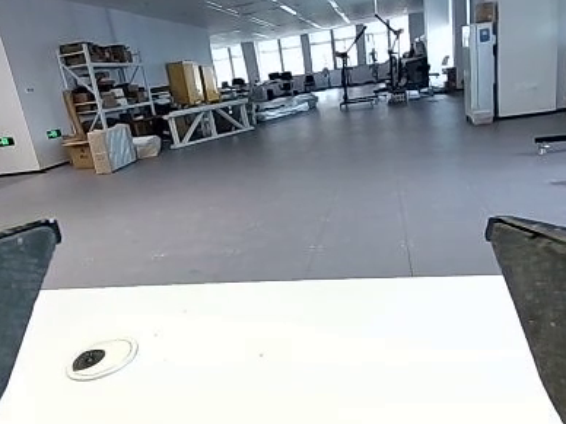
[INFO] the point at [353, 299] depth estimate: 419 millimetres.
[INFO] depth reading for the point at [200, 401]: 317 millimetres.
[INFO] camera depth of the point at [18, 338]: 82 millimetres.
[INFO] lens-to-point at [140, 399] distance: 326 millimetres.
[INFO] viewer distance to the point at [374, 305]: 406 millimetres.
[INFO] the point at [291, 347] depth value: 363 millimetres.
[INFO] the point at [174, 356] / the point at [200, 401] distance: 64 millimetres.
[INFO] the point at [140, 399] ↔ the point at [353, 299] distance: 204 millimetres.
